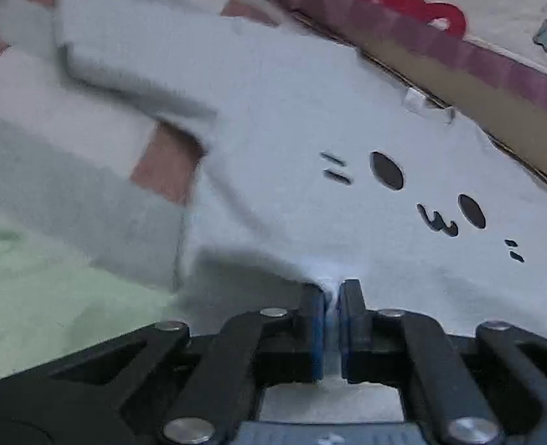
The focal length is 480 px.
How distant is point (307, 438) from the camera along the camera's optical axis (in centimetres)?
6.3

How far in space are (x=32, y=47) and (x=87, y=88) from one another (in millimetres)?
56

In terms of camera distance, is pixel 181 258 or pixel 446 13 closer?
pixel 181 258

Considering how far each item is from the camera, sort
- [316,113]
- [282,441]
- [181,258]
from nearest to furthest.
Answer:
1. [282,441]
2. [181,258]
3. [316,113]

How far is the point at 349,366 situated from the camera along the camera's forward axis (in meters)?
0.10

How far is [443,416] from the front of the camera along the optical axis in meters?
0.06

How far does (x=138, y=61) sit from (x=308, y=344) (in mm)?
286

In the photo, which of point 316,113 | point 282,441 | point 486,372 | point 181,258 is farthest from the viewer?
point 316,113

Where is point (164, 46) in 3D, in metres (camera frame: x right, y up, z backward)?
(-0.089, 0.137, -0.361)

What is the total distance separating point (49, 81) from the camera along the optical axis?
29.9 cm

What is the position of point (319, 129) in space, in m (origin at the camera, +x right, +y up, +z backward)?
(0.039, 0.080, -0.415)

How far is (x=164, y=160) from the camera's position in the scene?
31.7 cm

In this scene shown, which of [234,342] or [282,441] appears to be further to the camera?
[234,342]

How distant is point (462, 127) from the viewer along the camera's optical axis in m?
0.60

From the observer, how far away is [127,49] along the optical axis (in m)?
0.33

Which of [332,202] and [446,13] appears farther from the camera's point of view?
[446,13]

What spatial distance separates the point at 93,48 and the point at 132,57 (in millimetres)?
30

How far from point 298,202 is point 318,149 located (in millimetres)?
71

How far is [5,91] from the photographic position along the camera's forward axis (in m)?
0.27

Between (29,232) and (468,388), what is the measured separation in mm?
230

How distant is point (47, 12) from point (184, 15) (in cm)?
13.0

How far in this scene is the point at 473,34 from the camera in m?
0.58

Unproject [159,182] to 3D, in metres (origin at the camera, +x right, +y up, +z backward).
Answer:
(-0.073, 0.025, -0.304)
